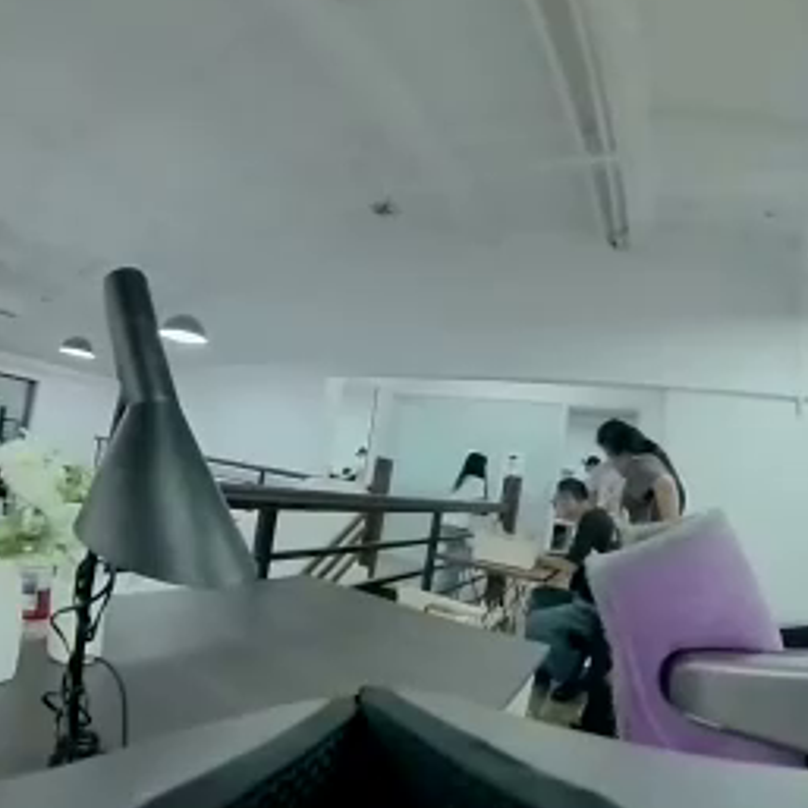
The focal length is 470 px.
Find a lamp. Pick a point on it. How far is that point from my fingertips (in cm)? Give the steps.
Where the fingertips would meet: at (397, 666), depth ≈ 11.0 cm
Lamp: at (155, 517), depth ≈ 31.3 cm
Ahead = object depth - fingertip depth = 31.3 - 11.0 = 20.3 cm
Right of the fingertips ≈ -15.4 cm
Down from the fingertips ≈ -0.6 cm
Distance = √(ahead² + right² + down²) = √(20.3² + (-15.4)² + (-0.6)²) = 25.5 cm
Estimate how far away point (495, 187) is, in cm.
342.4
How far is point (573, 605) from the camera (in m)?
2.518
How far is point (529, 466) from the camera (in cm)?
463.8
